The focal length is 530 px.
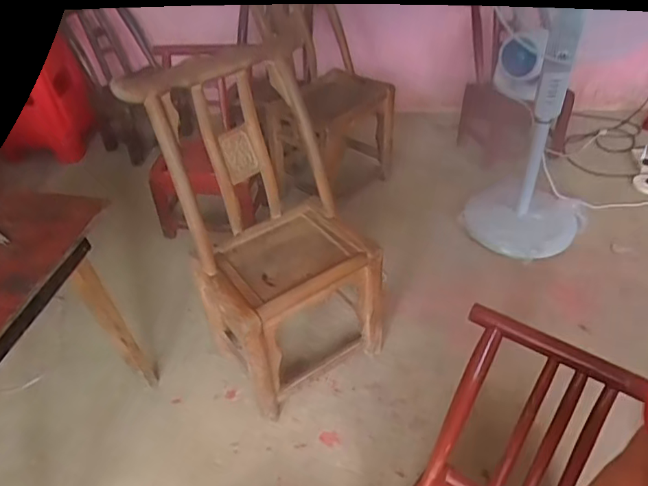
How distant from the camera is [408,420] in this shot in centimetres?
147.7

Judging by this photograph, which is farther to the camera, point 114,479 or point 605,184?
point 605,184

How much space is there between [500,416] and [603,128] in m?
1.730

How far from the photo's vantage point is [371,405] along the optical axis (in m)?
1.506

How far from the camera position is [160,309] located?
1909mm

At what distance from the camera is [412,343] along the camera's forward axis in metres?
1.605

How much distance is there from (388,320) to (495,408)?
391 mm

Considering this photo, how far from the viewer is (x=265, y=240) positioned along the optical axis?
4.593ft

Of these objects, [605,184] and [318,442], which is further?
[605,184]

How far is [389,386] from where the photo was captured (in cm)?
154.2

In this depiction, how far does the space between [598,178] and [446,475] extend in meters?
1.723

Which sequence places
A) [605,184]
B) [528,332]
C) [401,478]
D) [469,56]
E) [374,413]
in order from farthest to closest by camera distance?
[605,184] → [469,56] → [374,413] → [401,478] → [528,332]

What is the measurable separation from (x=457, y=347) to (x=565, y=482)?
0.626 m

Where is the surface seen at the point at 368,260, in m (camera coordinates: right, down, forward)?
(0.115, 0.045, 1.362)

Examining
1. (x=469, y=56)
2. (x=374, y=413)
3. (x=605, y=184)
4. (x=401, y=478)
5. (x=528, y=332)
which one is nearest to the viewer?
(x=528, y=332)

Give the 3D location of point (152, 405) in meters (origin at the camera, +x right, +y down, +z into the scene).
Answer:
(-0.488, 0.461, 1.513)

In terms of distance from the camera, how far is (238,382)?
155.2 centimetres

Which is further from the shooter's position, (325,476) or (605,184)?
(605,184)

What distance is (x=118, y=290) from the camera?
73.46 inches

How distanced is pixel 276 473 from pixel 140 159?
56.54 inches

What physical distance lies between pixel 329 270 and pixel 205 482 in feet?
2.067

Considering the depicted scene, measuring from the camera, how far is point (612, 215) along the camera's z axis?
2.105 metres

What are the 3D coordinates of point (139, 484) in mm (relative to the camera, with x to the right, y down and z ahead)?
(-472, 617, 1359)
